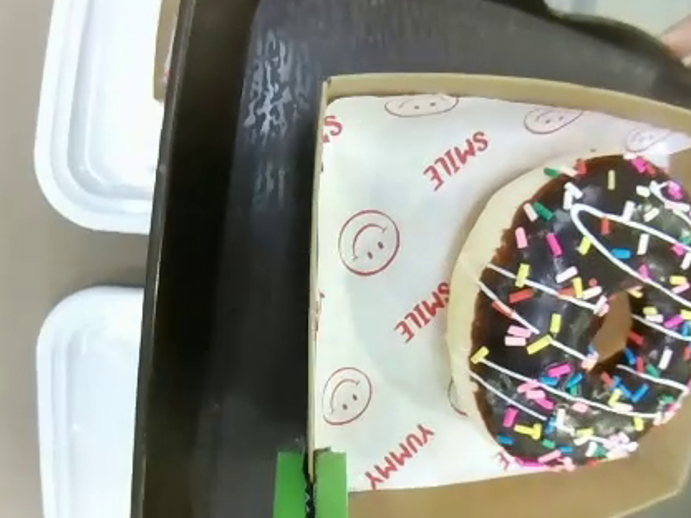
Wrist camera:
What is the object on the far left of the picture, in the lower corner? It is a white, shallow plastic tray or dish with rounded corners, only partly in view.
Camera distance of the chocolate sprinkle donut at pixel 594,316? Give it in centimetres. The chocolate sprinkle donut at pixel 594,316 lies at roughly 15.2 cm from the camera.
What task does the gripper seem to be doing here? It seems to be gripping or handling the edge of an open cardboard box with food inside.
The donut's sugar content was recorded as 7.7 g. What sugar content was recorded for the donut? 7.7 g
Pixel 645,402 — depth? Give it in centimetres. The camera's distance to pixel 645,402 comes out to 16.5 cm.
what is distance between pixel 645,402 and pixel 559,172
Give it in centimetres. The vector from pixel 645,402 to pixel 559,172 has a length of 7.6 cm.
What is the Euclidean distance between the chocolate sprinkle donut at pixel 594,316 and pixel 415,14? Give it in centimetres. Measured point to point, the chocolate sprinkle donut at pixel 594,316 and pixel 415,14 are 9.7 cm apart.
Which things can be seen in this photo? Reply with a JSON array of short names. ["donut with chocolate icing and sprinkles", "cardboard box", "printed paper liner", "white trays", "black gripper part", "green gripper tip"]
